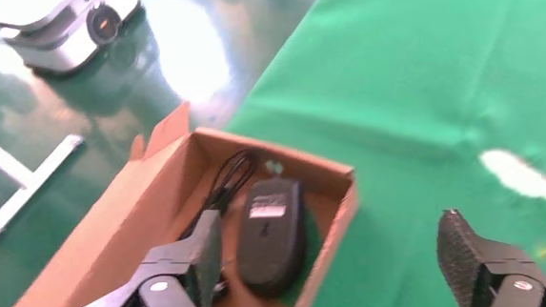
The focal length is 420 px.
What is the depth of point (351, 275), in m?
0.359
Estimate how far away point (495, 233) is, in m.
0.355
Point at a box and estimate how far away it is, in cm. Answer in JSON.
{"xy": [111, 233], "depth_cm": 37.5}
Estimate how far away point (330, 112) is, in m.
0.464
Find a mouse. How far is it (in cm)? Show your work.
Location: (271, 233)
Opposite edges: (264, 298), (281, 177)
Size in pixels = √((281 − 264)² + (298 − 177)²) = 122 px
Real size ≈ 10.3 cm
Distance from the camera = focal length × real size / size in pixels = 420 × 10.3 / 122 = 35.5 cm
